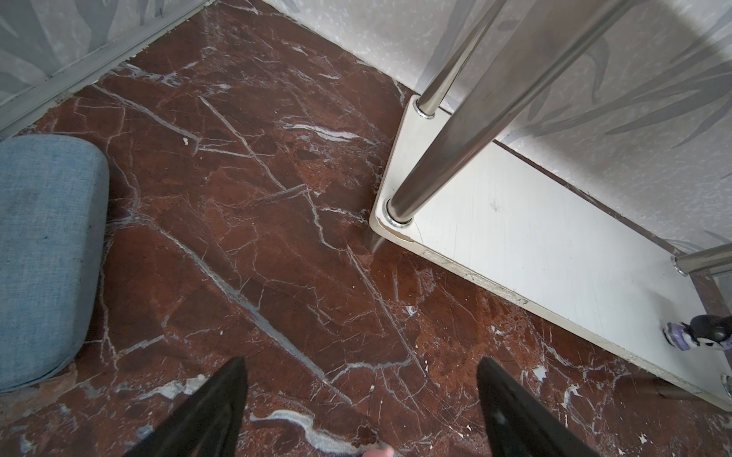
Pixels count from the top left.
- depth of the floor at column 237, row 198
(in inches) Reply in plain English.
- Estimated at 10.0 inches.
- depth of the point at column 296, row 47
(in inches) Reply in plain English.
- Estimated at 15.3 inches.
- depth of the point at column 498, row 433
(in inches) Reply in plain English.
- Estimated at 3.2 inches.
